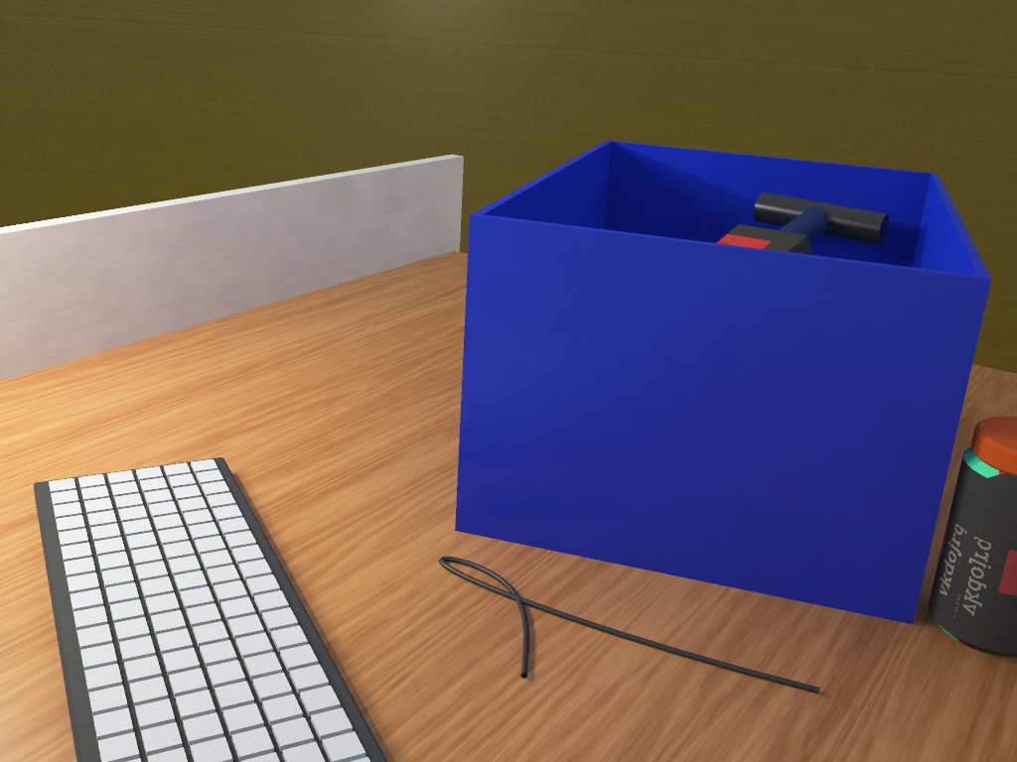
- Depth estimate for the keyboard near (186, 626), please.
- About 58.0 cm
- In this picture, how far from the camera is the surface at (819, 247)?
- About 97.8 cm
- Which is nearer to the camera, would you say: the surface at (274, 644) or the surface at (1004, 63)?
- The surface at (274, 644)
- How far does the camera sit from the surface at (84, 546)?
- About 64.7 cm
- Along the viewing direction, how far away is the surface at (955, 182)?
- About 303.3 cm
